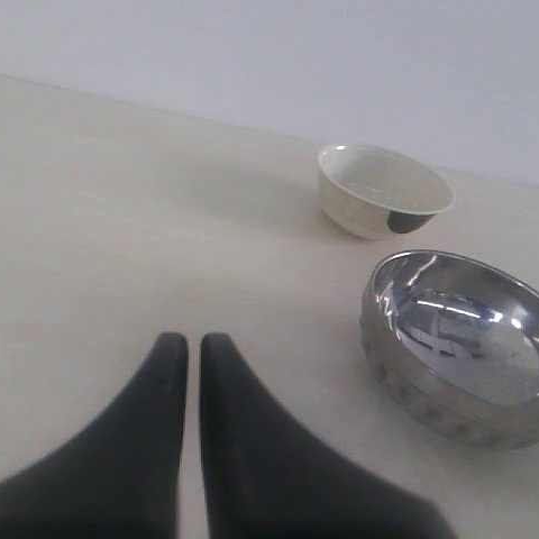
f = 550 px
Please report the distance between the lens and the white bowl near (x=373, y=208). Answer in mm. Format: JSON
Answer: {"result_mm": 443}
Estimate the white bowl near (x=373, y=208)'s real width, not how big it looks in the image. Answer in mm. Format: JSON
Answer: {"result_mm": 116}
